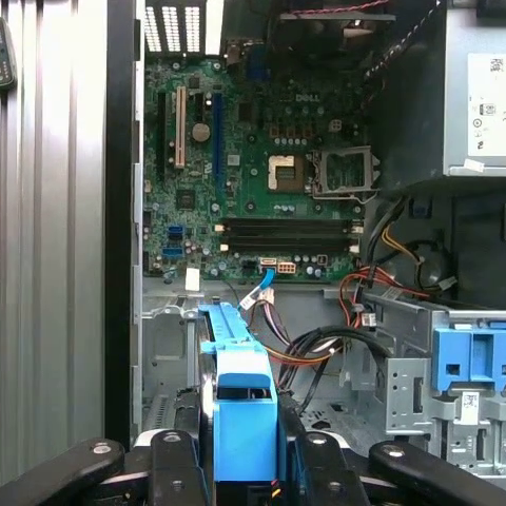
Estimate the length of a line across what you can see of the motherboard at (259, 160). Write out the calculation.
Physical size ≈ 22.7 cm
Endpoints: (258, 276), (261, 69)
Size in the image = sqrt((261 - 258)^2 + (276 - 69)^2) = 207 px
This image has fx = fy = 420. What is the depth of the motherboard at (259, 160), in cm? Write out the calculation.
Distance = focal length * physical size / size in the image = 420 * 22.7 / 207 = 46.1 cm
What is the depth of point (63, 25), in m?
0.471
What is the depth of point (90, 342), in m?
0.482
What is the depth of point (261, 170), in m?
0.461
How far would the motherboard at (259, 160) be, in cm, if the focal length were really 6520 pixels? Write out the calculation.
Distance = focal length * physical size / size in the image = 6520 * 22.7 / 207 = 715.0 cm
